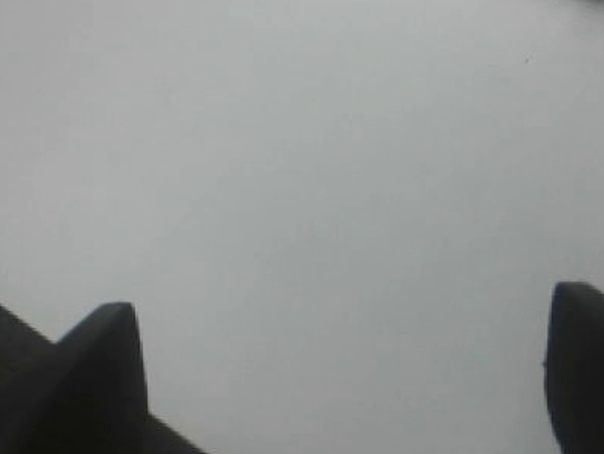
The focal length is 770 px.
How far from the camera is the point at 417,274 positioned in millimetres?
395

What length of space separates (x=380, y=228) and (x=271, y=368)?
90mm

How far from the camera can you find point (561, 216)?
400 mm

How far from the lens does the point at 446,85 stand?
43.1cm

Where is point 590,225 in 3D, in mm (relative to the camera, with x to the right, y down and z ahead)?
(150, -1, 397)

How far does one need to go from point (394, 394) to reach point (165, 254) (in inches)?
5.43

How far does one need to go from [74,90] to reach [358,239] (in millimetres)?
194

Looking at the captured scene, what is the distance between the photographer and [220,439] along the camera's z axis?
14.81 inches

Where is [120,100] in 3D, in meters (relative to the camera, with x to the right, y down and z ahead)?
(-0.107, -0.074, 0.451)

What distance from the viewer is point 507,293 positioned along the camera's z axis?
0.389 m

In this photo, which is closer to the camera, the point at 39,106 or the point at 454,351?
the point at 454,351

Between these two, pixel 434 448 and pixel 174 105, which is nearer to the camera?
pixel 434 448

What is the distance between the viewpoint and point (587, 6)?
17.36 inches

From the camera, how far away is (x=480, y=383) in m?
0.375

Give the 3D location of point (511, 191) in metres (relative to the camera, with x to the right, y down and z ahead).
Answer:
(0.111, -0.019, 0.407)

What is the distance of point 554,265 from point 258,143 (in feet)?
0.559

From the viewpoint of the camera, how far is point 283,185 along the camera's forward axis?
418 mm

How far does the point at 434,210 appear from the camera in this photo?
0.406m

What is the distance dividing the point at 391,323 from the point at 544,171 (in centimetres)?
11.8

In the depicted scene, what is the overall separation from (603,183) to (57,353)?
1.186ft
